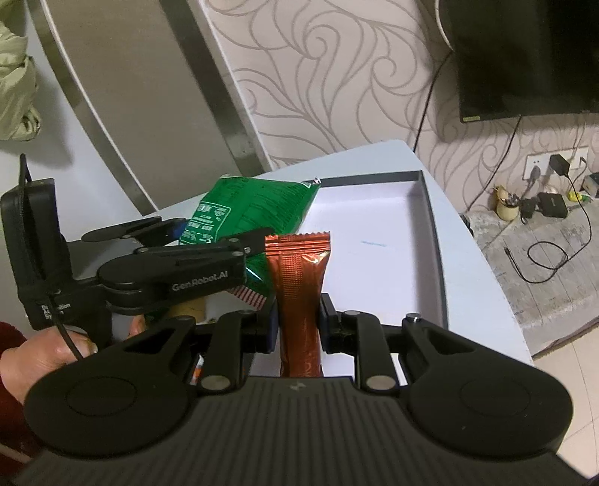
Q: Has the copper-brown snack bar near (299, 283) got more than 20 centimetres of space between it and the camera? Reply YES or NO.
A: NO
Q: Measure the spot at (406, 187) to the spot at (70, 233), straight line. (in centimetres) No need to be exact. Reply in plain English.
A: About 83 centimetres apart.
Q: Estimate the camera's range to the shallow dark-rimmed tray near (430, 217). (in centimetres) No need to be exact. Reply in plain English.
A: Maybe 29 centimetres.
